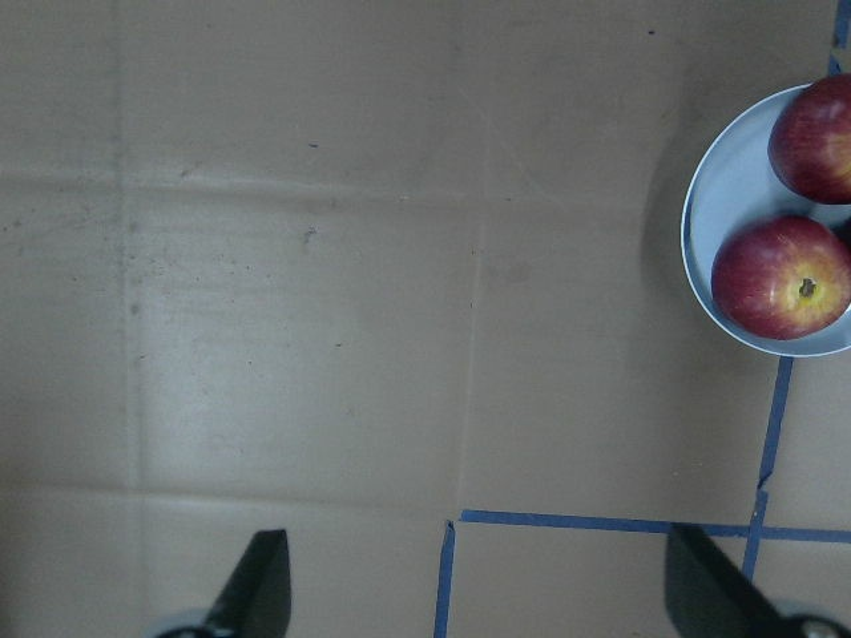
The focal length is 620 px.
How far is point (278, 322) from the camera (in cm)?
45.0
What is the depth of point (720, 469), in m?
0.471
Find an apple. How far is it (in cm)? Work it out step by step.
Pixel: (781, 271)
Endpoints: (781, 217), (781, 339)
Span in pixels = 339 − 217 = 122 px
Physical span ≈ 7.7 cm
Depth = focal length × physical span / span in pixels = 620 × 7.7 / 122 = 39.1 cm
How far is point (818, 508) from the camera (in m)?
0.478
